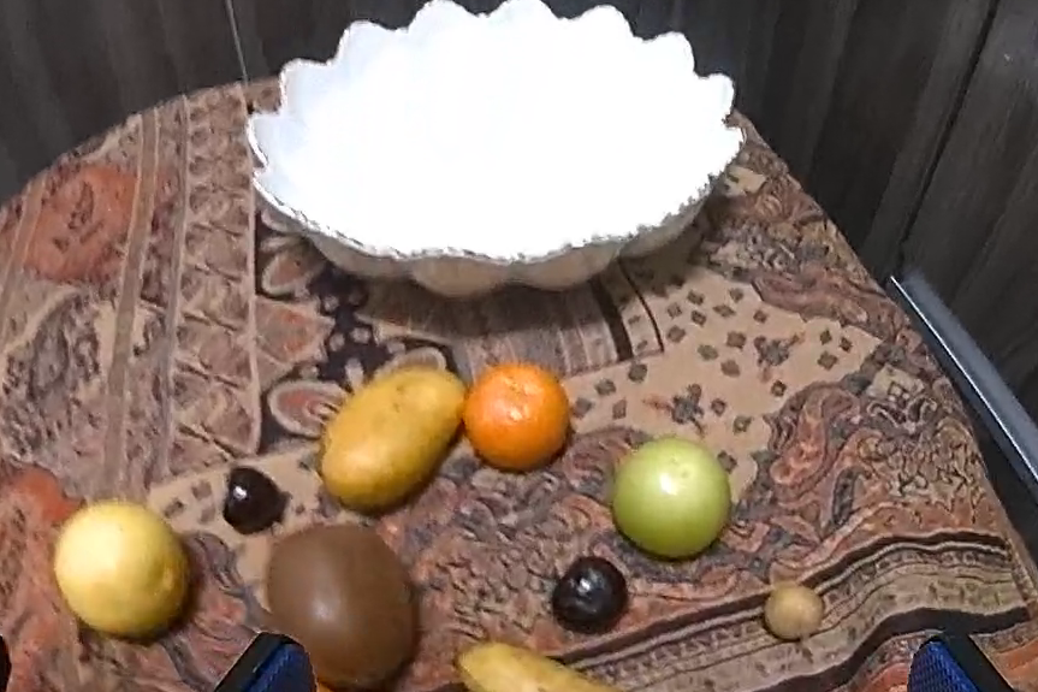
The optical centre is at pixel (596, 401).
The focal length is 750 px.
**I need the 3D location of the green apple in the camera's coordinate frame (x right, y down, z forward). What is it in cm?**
(2.3, 2.6, 29.0)

